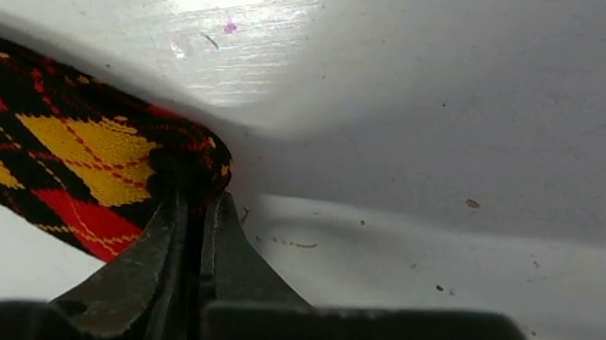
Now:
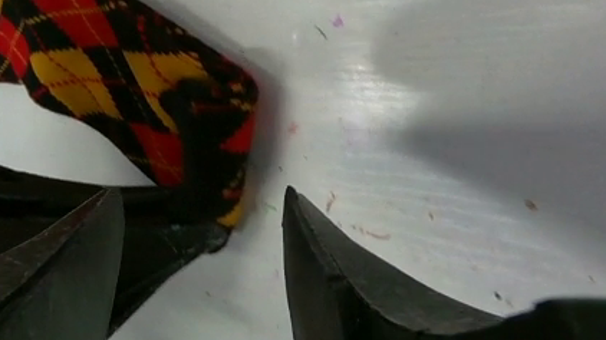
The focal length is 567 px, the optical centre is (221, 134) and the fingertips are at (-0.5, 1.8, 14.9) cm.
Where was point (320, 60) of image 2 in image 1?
[213, 71]
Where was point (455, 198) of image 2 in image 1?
[389, 203]
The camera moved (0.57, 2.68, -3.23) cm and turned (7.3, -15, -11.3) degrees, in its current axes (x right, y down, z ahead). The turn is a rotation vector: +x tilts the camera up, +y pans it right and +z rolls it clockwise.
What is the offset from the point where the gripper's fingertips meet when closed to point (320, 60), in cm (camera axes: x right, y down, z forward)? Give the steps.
Same point in image 1: (213, 71)
Lens distortion: small
With the camera's turn undone = (213, 71) rotated by (-7.3, 15, 11.3) degrees = (369, 157)
Disparity in y = 157 - 60 = 97 px
Pixels from centre = 157 - 134 = 23 px
Depth = (focal length * move down - pixels from centre * move ahead) / disparity = (567 * 2.68 - 23 * (-3.23)) / 97 = (1519.56 - (-74.29)) / 97 = 1593.85 / 97 = 16.4 cm
Right of the camera = (x - centre x) * depth / focal length = (320 - 221) * 16.4 / 567 = 2.9 cm
Down from the camera = (y - centre y) * depth / focal length = (60 - 134) * 16.4 / 567 = -2.1 cm
From the fingertips = (right, down, depth) - fingertips = (2.9, -2.1, 16.4) - (-0.5, 1.8, 14.9) = (3.4, -3.9, 1.5) cm
Would the fingertips close on that exact spot? no
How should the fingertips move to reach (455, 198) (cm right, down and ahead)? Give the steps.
Same point in image 1: (389, 203)
Lens distortion: small
With the camera's turn undone = (389, 203) rotated by (-7.3, 15, 11.3) degrees = (548, 344)
Disparity in y = 344 - 198 = 146 px
Pixels from centre = 344 - 134 = 210 px
Depth = (focal length * move down - pixels from centre * move ahead) / disparity = (567 * 2.68 - 210 * (-3.23)) / 146 = (1519.56 - (-678.3)) / 146 = 2197.86 / 146 = 15.1 cm
Right of the camera = (x - centre x) * depth / focal length = (455 - 221) * 15.1 / 567 = 6.2 cm
Down from the camera = (y - centre y) * depth / focal length = (198 - 134) * 15.1 / 567 = 1.7 cm
From the fingertips = (right, down, depth) - fingertips = (6.2, 1.7, 15.1) - (-0.5, 1.8, 14.9) = (6.7, -0.1, 0.2) cm
Would the fingertips close on that exact spot? no
